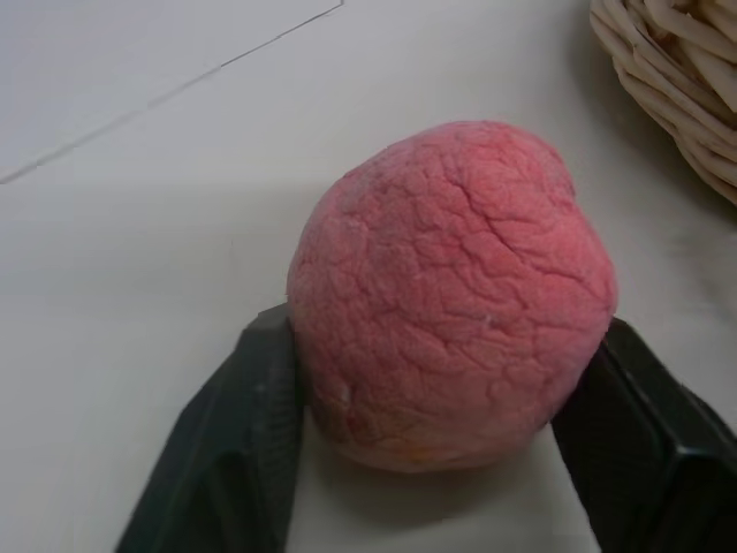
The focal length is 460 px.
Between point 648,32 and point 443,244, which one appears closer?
point 443,244

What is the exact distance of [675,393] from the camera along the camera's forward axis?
0.214 ft

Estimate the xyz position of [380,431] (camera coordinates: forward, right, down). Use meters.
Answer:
(0.068, 0.002, 0.023)

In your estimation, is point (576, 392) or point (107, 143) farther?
point (107, 143)

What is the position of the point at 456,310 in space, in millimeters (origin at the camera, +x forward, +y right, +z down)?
(64, 13, 4)

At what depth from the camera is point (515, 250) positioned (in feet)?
0.21

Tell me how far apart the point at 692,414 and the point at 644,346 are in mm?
15

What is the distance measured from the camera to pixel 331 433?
7.4cm

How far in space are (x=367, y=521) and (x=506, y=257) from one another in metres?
0.06

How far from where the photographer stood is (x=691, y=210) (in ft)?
0.43

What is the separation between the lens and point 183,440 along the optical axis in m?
0.06

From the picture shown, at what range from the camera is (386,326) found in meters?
0.07

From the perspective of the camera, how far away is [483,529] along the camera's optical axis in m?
0.08

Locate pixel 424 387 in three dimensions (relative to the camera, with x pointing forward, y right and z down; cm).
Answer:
(6.5, 0.8, 1.5)

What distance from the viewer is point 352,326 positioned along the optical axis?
2.72 inches

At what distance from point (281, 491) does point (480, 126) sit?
6.7 centimetres

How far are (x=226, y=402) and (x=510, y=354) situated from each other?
41 mm

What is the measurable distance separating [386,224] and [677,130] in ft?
0.36

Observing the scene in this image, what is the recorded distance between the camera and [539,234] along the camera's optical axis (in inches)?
2.61

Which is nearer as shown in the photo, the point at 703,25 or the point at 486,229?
the point at 486,229

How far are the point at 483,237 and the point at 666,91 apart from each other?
0.10 m
